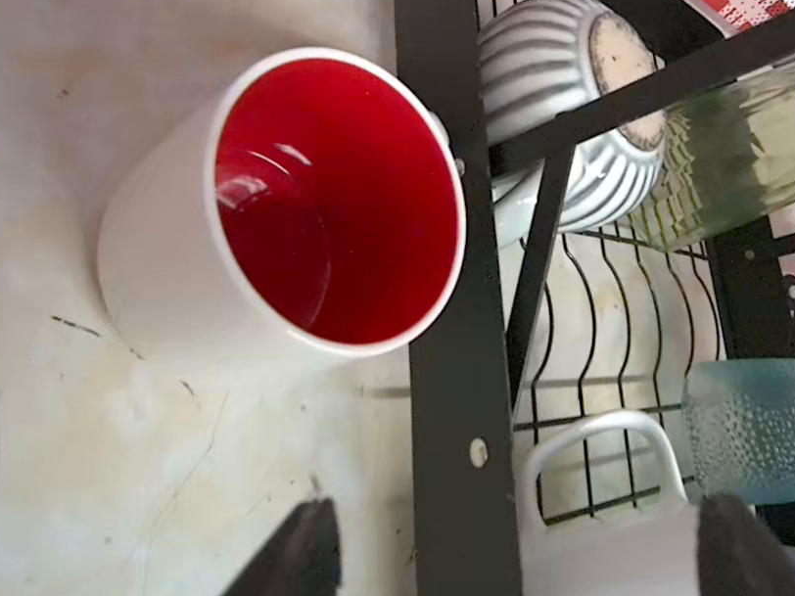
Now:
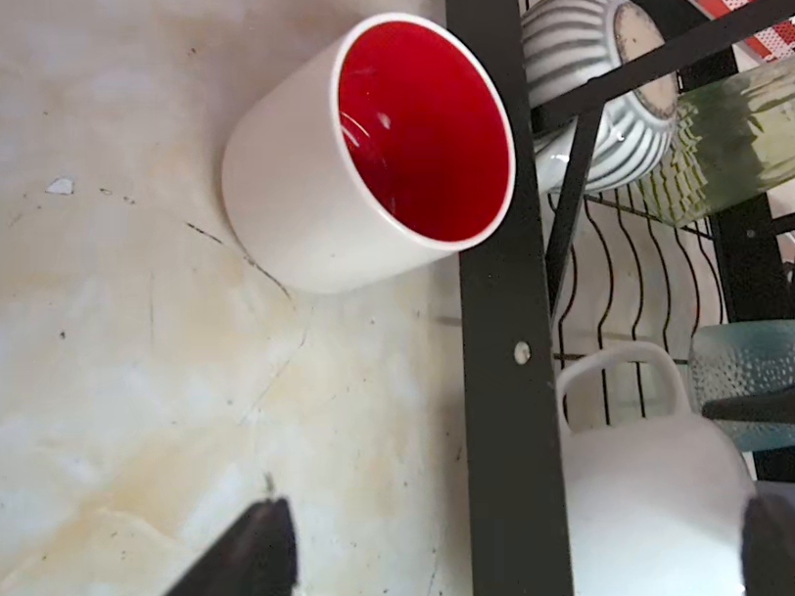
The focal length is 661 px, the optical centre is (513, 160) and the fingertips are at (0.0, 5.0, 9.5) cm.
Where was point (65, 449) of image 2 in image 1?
out of view
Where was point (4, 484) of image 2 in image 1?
out of view
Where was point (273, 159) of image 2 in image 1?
[162, 233]
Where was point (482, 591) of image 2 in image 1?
out of view
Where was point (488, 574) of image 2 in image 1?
out of view
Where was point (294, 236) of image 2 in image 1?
[192, 323]
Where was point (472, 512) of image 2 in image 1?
out of view
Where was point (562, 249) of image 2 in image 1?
[530, 305]
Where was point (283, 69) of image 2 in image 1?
[186, 108]
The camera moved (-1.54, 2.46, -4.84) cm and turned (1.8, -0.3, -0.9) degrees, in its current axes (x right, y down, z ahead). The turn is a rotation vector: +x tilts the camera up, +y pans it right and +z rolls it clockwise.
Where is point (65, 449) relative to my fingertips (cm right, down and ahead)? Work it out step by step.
Match in image 1: out of view, so can't triangulate
Depth by eye ≈ 19.4 cm
Right of the camera ≈ -13.2 cm
Down from the camera ≈ 8.0 cm
From the fingertips = (right, down, depth) - fingertips = (-13.2, 8.0, 19.4) - (0.0, 5.0, 9.5) = (-13.2, 3.0, 9.9) cm
If I closed now, would that point be between the fingertips? no
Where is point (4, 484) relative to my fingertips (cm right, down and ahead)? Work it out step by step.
Match in image 1: out of view, so can't triangulate
Depth by eye ≈ 18.2 cm
Right of the camera ≈ -14.1 cm
Down from the camera ≈ 8.4 cm
From the fingertips = (right, down, depth) - fingertips = (-14.1, 8.4, 18.2) - (0.0, 5.0, 9.5) = (-14.1, 3.4, 8.7) cm
If I closed now, would that point be between the fingertips? no
